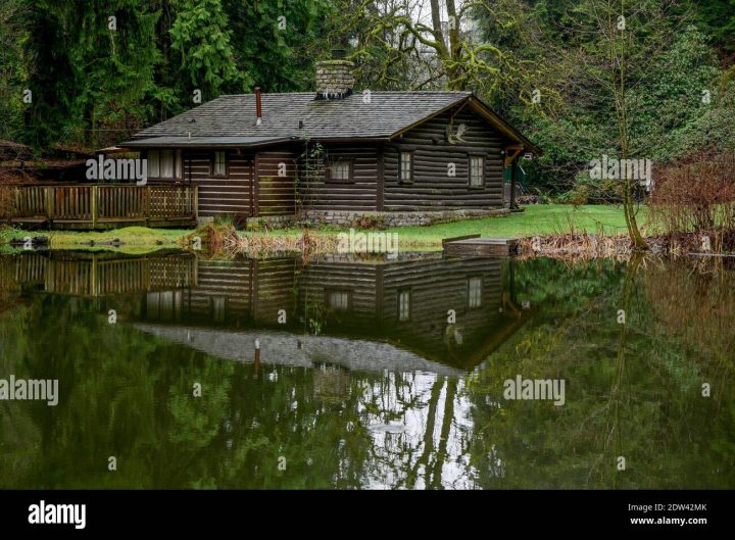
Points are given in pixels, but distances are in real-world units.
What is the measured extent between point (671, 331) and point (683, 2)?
127ft

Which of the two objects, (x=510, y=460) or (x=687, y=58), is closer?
(x=510, y=460)

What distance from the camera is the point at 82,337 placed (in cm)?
1333

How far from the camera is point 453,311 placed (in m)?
16.1

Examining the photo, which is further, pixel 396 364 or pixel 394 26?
pixel 394 26

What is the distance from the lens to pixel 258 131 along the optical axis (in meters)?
35.2

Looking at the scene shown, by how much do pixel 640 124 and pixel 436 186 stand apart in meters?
14.7

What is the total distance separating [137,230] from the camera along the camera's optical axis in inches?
1224

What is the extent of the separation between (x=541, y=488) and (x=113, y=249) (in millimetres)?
22509

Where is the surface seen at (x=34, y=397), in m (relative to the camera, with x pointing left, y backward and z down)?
(3.36, -9.98, 1.29)

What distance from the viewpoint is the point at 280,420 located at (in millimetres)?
9062

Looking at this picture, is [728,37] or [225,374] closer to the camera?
[225,374]

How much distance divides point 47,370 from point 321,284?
9.01 metres

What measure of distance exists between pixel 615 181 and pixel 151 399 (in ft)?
66.9

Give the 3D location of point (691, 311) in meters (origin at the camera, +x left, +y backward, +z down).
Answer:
(-5.18, -15.80, 0.67)

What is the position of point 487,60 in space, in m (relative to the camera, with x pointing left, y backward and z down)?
(-7.01, -57.78, -12.23)

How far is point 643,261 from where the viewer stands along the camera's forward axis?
2439 centimetres

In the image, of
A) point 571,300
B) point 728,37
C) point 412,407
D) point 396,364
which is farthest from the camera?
point 728,37

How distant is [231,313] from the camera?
15.8 m

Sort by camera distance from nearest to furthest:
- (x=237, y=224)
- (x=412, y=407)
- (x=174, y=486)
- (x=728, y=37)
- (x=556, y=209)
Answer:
1. (x=174, y=486)
2. (x=412, y=407)
3. (x=237, y=224)
4. (x=556, y=209)
5. (x=728, y=37)

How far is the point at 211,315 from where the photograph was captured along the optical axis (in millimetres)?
15555

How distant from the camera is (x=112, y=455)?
311 inches

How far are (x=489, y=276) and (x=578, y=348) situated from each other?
29.5ft
